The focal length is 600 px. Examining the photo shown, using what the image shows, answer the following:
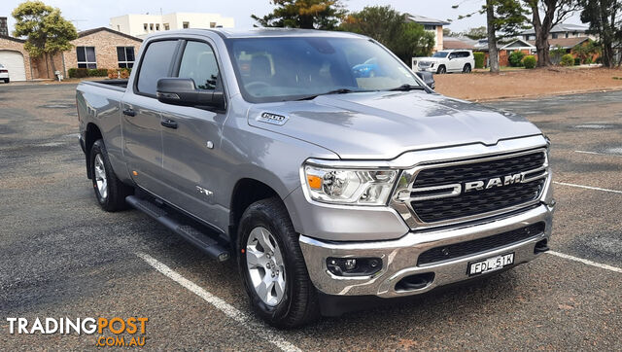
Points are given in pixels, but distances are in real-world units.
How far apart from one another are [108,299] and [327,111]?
84.8 inches

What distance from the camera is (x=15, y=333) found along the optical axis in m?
4.00

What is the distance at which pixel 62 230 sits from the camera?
20.8ft

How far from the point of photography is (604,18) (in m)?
43.8

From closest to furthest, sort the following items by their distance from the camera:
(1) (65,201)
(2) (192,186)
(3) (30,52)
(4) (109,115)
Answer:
(2) (192,186), (4) (109,115), (1) (65,201), (3) (30,52)

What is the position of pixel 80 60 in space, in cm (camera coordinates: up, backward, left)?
(1100, -5762, 2205)

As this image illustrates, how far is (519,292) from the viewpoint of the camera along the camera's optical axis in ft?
14.6

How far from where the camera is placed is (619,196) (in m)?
7.34

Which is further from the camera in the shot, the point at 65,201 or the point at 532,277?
the point at 65,201

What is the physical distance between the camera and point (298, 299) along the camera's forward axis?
363 centimetres

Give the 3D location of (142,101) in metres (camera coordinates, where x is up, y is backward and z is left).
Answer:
(0.69, -5.59, 1.56)

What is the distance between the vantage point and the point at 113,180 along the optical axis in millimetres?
6680

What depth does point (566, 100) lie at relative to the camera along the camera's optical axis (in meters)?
23.4

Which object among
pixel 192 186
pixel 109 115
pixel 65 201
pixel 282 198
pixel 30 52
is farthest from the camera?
pixel 30 52

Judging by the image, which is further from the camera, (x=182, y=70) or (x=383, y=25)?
(x=383, y=25)

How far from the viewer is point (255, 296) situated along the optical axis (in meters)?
4.05

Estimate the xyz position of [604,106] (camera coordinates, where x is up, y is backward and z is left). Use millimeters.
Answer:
(2274, -19734, -9619)

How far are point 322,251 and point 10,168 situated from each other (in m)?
8.60

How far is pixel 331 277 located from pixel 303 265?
8.2 inches

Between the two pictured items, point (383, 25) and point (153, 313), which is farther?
point (383, 25)

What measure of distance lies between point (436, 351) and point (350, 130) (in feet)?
4.64

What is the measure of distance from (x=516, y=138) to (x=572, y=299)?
135 centimetres

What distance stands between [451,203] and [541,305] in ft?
4.22
